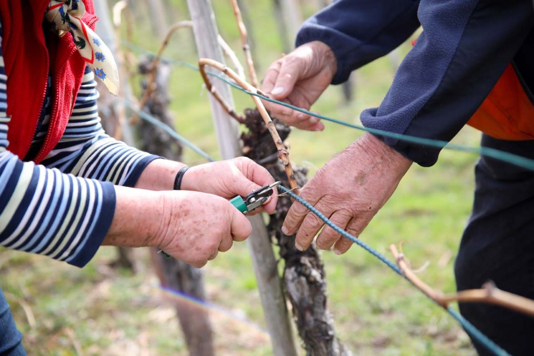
Before I go further, how long is the pruning shears at column 249, row 201 (centimetres)? 19.0
